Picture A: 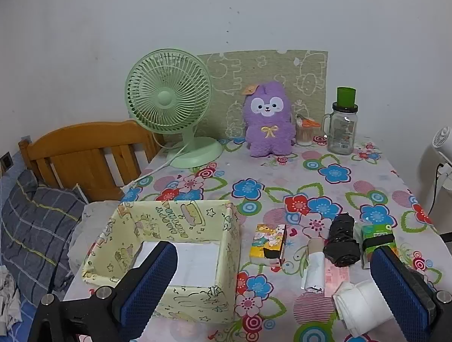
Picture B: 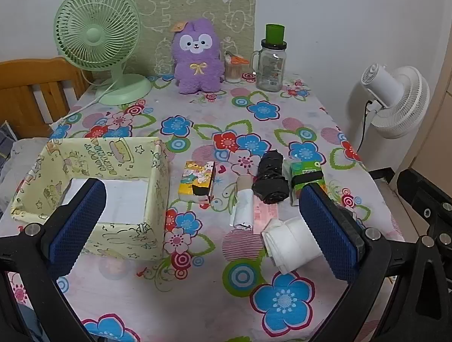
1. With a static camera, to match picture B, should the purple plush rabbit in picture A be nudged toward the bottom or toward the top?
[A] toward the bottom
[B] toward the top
B
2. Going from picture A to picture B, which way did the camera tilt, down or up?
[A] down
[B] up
A
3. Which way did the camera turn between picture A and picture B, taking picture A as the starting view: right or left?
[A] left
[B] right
B
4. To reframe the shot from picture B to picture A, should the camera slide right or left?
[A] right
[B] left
B
